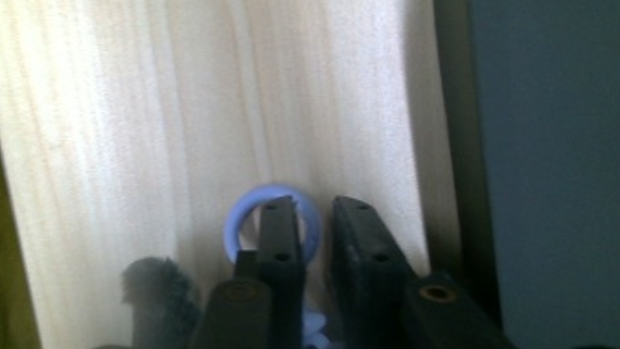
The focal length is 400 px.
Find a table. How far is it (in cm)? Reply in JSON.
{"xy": [166, 123], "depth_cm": 12.0}
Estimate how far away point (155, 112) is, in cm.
12.0
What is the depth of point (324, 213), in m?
0.105
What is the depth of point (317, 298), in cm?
9.9
